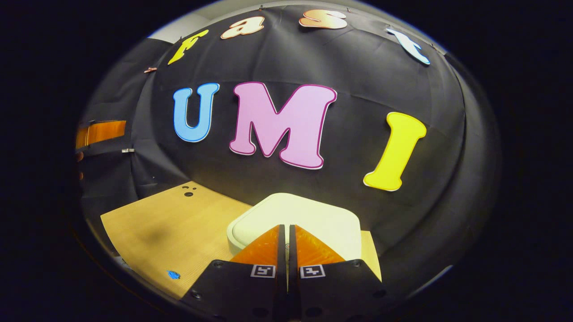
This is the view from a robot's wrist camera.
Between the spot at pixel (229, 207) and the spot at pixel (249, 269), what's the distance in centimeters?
63.8

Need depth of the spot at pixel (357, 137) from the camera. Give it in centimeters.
37.4

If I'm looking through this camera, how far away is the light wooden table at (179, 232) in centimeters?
37.0

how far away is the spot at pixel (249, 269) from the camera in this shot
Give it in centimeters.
6.0

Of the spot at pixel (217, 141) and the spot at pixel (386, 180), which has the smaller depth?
spot at pixel (386, 180)

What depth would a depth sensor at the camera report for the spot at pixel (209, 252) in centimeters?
33.8

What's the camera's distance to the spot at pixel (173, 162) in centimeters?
68.5

